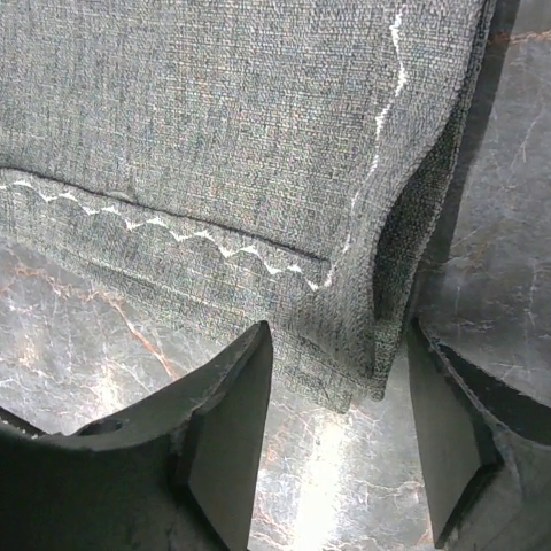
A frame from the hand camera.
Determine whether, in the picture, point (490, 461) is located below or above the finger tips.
below
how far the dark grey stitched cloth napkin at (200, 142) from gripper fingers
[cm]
7.8 cm
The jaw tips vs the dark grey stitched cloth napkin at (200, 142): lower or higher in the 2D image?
lower
